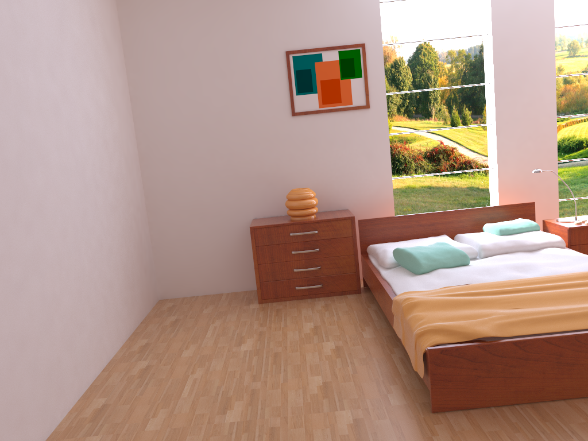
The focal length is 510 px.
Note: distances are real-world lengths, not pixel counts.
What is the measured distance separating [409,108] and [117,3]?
3.60 metres

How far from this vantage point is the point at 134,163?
4088mm

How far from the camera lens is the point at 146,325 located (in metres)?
3.78

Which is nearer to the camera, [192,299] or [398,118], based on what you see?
[192,299]

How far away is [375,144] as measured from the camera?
425 cm

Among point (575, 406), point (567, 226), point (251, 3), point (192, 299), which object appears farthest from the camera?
point (192, 299)

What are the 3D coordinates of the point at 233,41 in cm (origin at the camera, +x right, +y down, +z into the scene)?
(-49, -145, 410)

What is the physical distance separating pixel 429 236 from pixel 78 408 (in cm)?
279

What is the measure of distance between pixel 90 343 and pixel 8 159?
1179 millimetres

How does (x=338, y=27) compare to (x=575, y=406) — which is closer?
(x=575, y=406)

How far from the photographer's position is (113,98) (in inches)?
148

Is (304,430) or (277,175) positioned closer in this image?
(304,430)

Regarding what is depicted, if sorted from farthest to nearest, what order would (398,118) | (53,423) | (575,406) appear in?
(398,118) → (53,423) → (575,406)

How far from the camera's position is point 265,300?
4.01 metres

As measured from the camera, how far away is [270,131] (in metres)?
4.22

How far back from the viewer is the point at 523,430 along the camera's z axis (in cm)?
203

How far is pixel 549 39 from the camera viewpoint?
13.6 ft

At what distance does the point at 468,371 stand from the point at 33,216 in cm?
211

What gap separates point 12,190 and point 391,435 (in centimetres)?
194

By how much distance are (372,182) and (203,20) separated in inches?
74.8

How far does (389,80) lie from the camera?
244 inches

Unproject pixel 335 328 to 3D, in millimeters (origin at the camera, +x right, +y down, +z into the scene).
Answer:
(268, 707, 3327)

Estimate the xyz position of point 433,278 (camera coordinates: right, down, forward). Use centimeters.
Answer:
(86, 36, 314)
